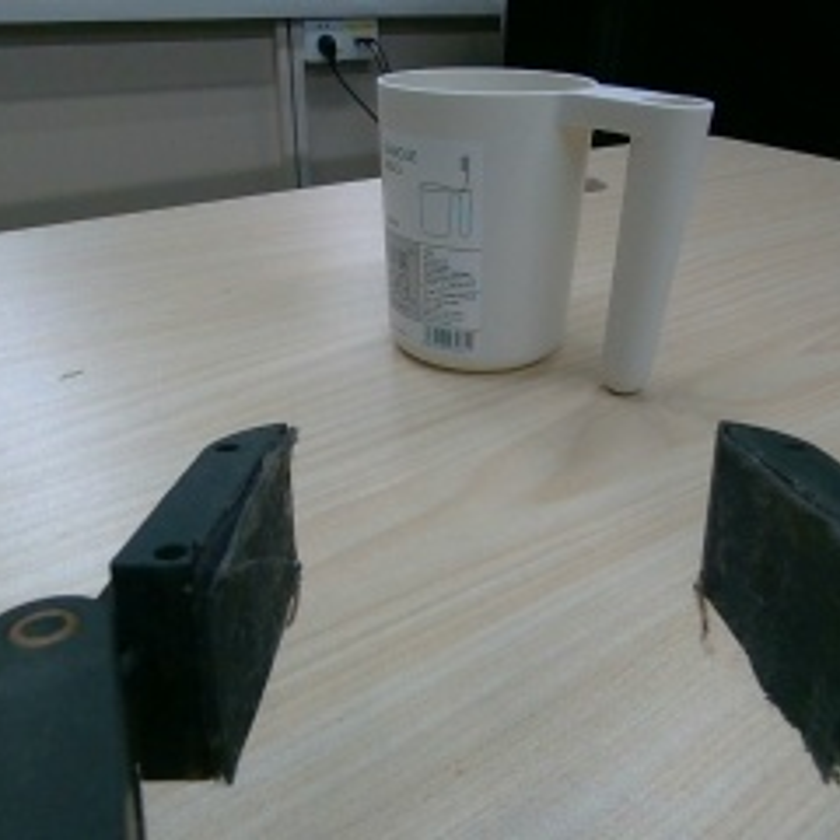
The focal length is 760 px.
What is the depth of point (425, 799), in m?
0.138
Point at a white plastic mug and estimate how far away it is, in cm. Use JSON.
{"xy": [484, 131], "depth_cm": 23.3}
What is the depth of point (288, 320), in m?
0.322
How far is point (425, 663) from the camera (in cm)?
16.5
